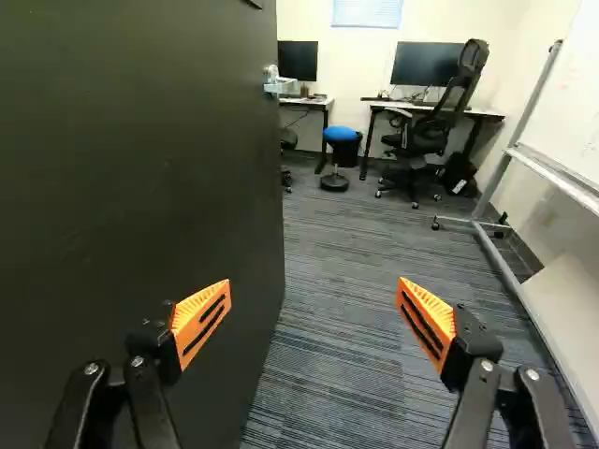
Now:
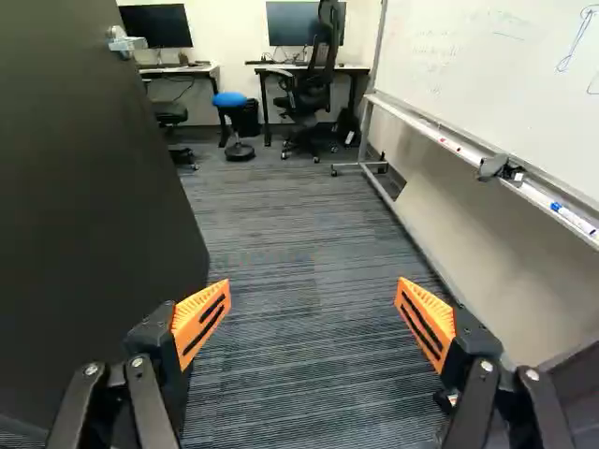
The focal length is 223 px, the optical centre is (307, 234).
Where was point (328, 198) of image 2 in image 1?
[425, 256]
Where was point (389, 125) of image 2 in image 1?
[525, 186]
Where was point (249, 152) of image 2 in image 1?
[344, 184]
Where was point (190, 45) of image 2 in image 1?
[314, 79]
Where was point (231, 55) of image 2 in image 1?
[349, 90]
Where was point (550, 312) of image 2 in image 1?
out of view
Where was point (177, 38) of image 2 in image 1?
[304, 73]
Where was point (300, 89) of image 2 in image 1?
[417, 130]
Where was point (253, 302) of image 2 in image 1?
[320, 367]
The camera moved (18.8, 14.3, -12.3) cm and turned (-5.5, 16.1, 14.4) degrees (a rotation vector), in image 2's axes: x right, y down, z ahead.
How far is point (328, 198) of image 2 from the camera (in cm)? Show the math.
In image 1: (425, 256)
Lens distortion: small
With the camera's turn undone = (425, 256) rotated by (5.5, -16.1, -14.4) degrees = (353, 214)
Shift in x = 353 - 328 = 25 px
Pixels from centre = 353 - 307 = 46 px
Depth = (focal length * move right - pixels from centre * move ahead) / shift = (223 * 18.8 - 46 * (-12.3)) / 25 = (4192.4 - (-565.8)) / 25 = 4758.2 / 25 = 190.3 cm
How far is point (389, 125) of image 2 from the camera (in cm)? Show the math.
In image 1: (525, 186)
Lens distortion: small
With the camera's turn undone = (525, 186) rotated by (5.5, -16.1, -14.4) degrees = (415, 136)
Shift in x = 415 - 389 = 26 px
Pixels from centre = 415 - 307 = 108 px
Depth = (focal length * move right - pixels from centre * move ahead) / shift = (223 * 18.8 - 108 * (-12.3)) / 26 = (4192.4 - (-1328.4)) / 26 = 5520.8 / 26 = 212.3 cm
